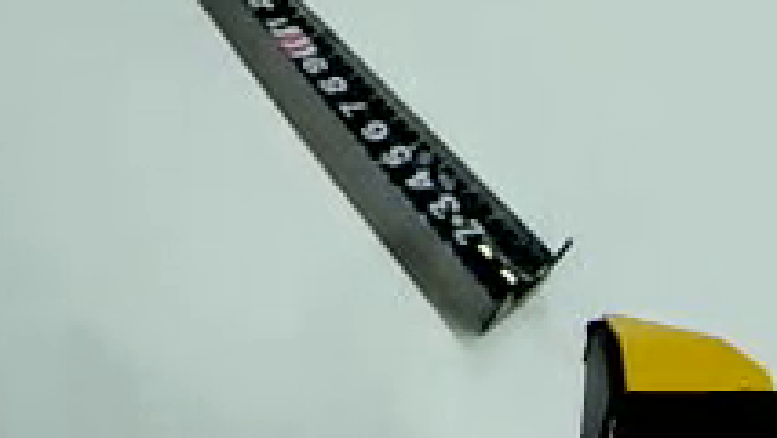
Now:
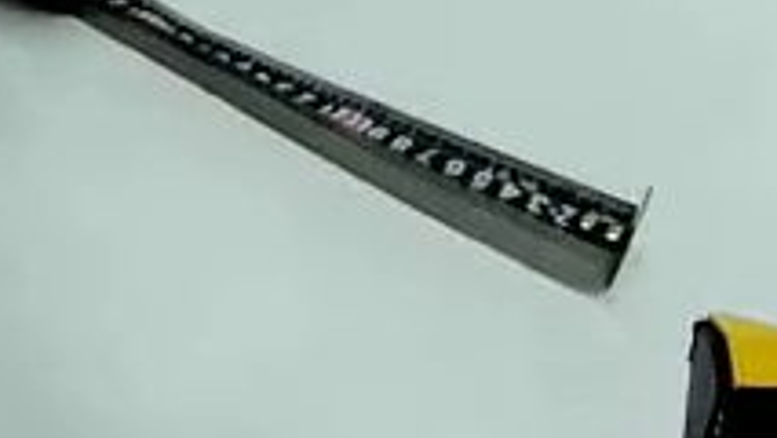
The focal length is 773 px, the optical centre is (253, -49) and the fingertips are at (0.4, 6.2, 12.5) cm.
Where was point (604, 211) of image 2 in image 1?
[510, 244]
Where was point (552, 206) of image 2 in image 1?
[459, 215]
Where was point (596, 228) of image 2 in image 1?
[493, 260]
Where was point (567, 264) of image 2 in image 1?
[448, 287]
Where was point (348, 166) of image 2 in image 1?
[276, 91]
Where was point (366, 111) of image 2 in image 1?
[316, 37]
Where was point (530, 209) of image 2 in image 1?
[432, 210]
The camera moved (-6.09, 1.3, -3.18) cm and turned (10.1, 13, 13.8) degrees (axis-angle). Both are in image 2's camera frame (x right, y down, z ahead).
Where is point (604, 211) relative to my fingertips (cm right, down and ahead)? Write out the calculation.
Match in image 1: (510, 244)
Lens distortion: too large to triangulate
Depth ~ 20.8 cm
Right of the camera ~ 10.6 cm
Down from the camera ~ 7.9 cm
From the fingertips = (right, down, depth) - fingertips = (10.6, 7.9, 20.8) - (0.4, 6.2, 12.5) = (10.2, 1.7, 8.3) cm
Would the fingertips close on that exact spot? no
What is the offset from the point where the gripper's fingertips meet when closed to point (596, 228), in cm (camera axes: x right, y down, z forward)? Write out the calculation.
Match in image 1: (493, 260)
Lens distortion: too large to triangulate
Depth ~ 20.3 cm
Right of the camera ~ 10.2 cm
Down from the camera ~ 8.2 cm
From the fingertips = (right, down, depth) - fingertips = (10.2, 8.2, 20.3) - (0.4, 6.2, 12.5) = (9.8, 2.0, 7.8) cm
Would the fingertips close on that exact spot? no
